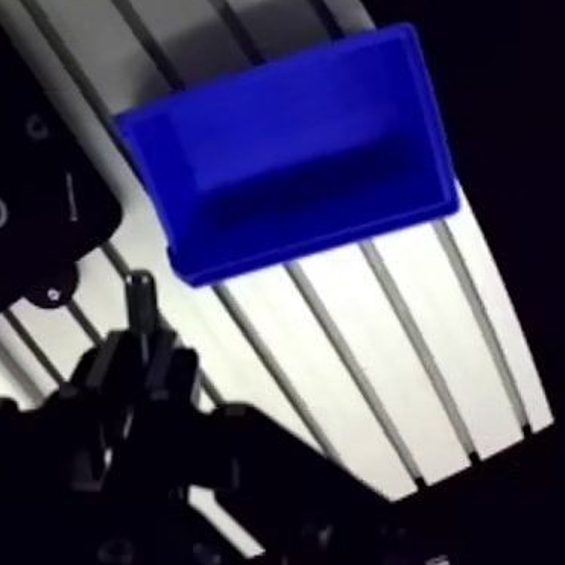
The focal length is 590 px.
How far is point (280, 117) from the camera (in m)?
0.35
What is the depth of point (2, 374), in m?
0.42
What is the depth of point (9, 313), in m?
0.42
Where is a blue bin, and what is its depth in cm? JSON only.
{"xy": [293, 163], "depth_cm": 35.8}
